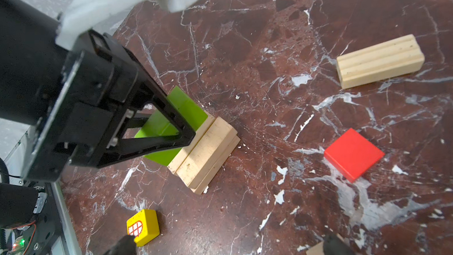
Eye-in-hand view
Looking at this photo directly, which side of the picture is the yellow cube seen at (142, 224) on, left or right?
left
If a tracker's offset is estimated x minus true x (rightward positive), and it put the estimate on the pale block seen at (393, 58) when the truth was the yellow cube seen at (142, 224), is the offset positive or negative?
positive
